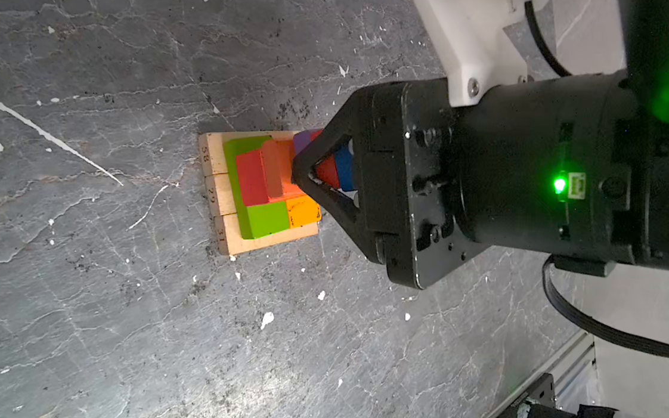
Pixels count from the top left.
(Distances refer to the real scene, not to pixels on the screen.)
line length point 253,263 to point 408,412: 222mm
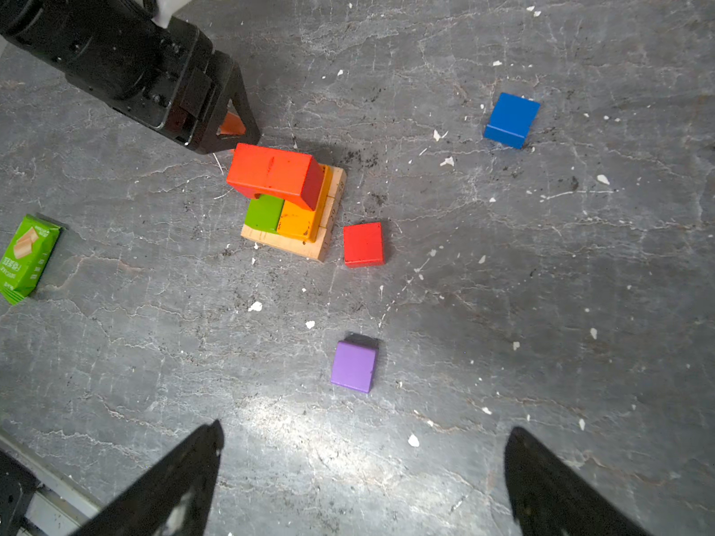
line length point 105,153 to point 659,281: 513mm
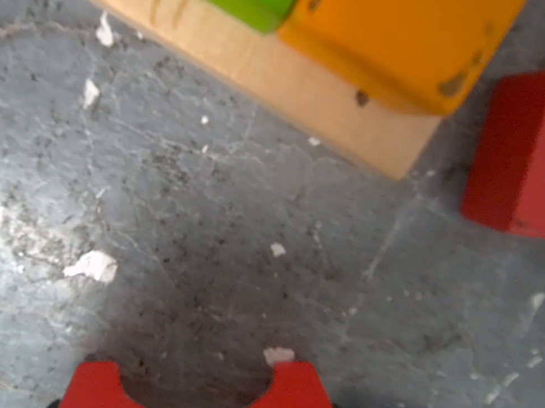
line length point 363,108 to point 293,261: 38mm
